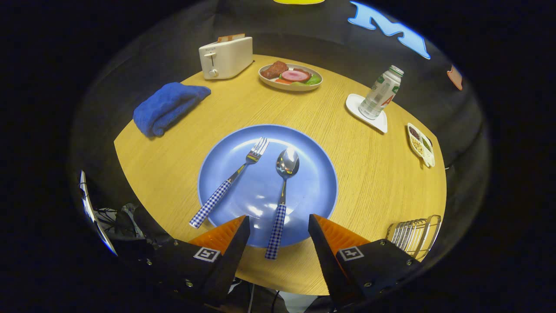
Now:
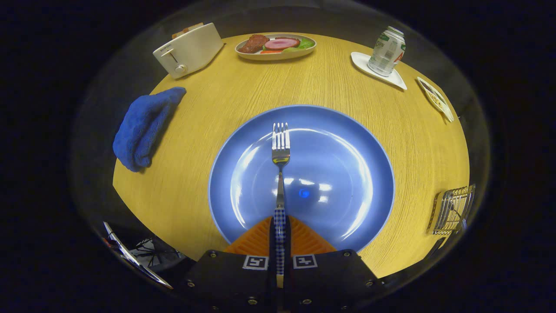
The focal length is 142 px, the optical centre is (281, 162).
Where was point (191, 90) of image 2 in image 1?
[214, 93]
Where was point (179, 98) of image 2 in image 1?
[204, 96]
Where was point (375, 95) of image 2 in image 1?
[350, 132]
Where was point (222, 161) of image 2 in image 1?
[219, 147]
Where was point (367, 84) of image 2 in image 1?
[348, 123]
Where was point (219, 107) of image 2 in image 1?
[230, 114]
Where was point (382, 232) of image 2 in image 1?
hidden
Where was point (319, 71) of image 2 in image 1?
[313, 107]
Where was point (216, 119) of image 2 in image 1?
[225, 122]
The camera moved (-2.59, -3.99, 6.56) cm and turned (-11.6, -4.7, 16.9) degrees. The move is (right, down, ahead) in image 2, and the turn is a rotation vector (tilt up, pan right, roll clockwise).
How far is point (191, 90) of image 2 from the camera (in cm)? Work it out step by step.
In image 1: (214, 93)
Lens distortion: too large to triangulate
Depth: about 24.5 cm
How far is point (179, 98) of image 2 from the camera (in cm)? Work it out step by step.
In image 1: (204, 96)
Lens distortion: too large to triangulate
Depth: about 23.0 cm
